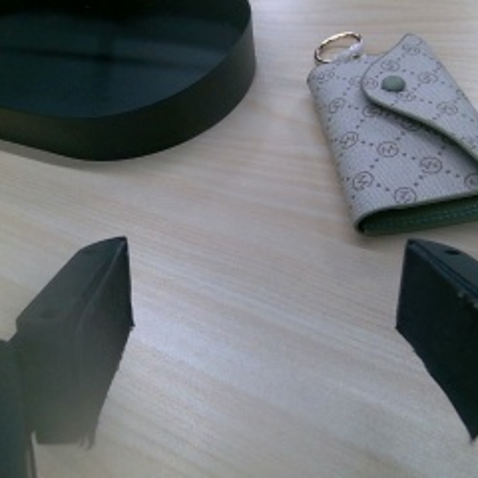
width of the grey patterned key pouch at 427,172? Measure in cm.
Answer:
6.1 cm
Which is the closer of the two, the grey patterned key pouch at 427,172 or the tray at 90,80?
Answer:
the grey patterned key pouch
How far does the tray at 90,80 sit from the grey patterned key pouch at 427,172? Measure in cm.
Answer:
22.0 cm
